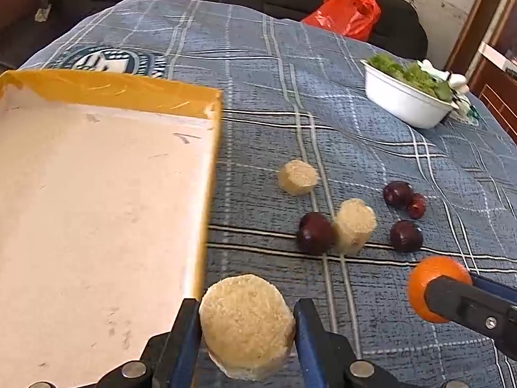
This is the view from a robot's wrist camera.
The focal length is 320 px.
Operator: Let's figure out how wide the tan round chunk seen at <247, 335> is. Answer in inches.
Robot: about 1.3 inches
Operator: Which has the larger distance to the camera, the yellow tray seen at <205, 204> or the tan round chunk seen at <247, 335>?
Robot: the yellow tray
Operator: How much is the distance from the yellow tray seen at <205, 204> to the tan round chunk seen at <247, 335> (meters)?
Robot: about 0.099 meters
